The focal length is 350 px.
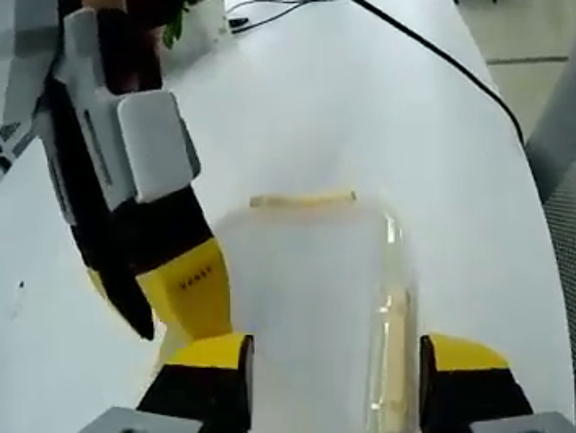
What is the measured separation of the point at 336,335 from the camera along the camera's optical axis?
0.686ft

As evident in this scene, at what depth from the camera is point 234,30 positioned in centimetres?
70.9

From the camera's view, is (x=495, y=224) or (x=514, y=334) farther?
(x=495, y=224)

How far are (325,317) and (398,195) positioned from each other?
11.1 cm

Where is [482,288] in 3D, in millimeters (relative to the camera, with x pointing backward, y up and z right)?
(-189, -48, 119)

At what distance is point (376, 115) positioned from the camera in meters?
0.33

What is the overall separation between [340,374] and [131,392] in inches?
6.55

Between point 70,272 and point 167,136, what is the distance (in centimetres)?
35.6

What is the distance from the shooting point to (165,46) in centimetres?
60.7

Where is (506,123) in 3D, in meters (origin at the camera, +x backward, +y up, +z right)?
(-0.262, 0.082, 0.199)

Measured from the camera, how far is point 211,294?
0.12 meters

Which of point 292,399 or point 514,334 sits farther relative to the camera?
point 292,399

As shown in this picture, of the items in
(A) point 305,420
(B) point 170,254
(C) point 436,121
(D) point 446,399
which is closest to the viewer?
(D) point 446,399

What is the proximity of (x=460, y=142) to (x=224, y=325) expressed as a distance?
250mm

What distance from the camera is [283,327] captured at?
0.743ft

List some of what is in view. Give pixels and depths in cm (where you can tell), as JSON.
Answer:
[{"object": "black cable", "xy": [376, 10]}, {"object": "pale yellow latch", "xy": [301, 203], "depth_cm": 29.2}, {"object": "white table", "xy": [359, 82], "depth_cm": 38.4}, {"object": "clear plastic food container", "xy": [312, 347]}]

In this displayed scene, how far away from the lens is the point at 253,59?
53.9 cm

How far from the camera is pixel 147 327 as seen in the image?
16.7cm
